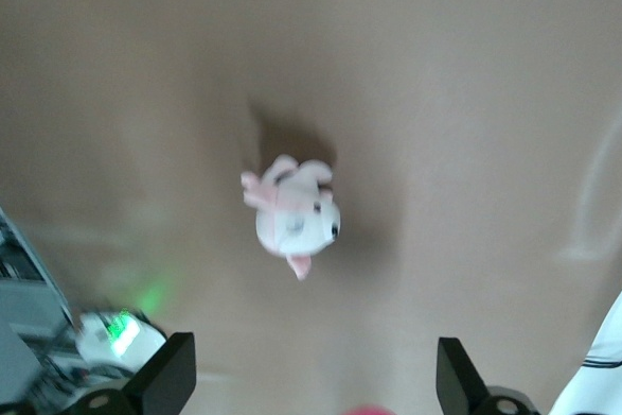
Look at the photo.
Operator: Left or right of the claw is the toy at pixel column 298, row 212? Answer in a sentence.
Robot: With the gripper as reference, the toy at pixel column 298, row 212 sits to the left.
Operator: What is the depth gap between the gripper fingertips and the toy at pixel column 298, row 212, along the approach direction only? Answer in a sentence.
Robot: The toy at pixel column 298, row 212 lies ahead of the gripper tips, along the gripper axis, by 0.422 m.
